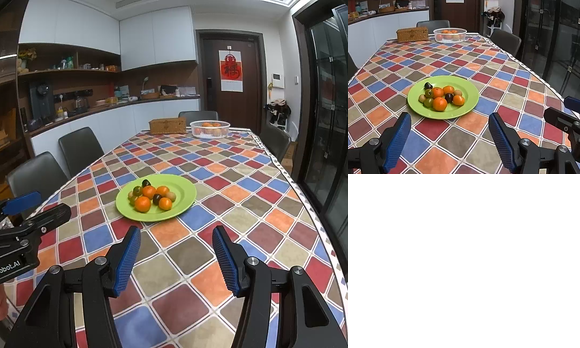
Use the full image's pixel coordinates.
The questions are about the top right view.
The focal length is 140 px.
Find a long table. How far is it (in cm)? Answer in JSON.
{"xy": [451, 151], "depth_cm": 27.2}
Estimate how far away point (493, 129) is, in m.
0.107
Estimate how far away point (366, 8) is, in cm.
185.1
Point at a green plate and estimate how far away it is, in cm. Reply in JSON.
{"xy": [465, 91], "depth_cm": 45.3}
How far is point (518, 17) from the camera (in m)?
1.731
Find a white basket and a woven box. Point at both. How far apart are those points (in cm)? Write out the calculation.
White basket: pixel (450, 35), depth ≈ 95.9 cm
Woven box: pixel (412, 34), depth ≈ 102.8 cm
Difference in the image plane ≈ 30.1 cm
Depth difference = 102.8 − 95.9 = 6.9 cm
Distance = √(difference in the image plane² + depth difference²) = √(30.1² + 6.9²) = 30.9 cm
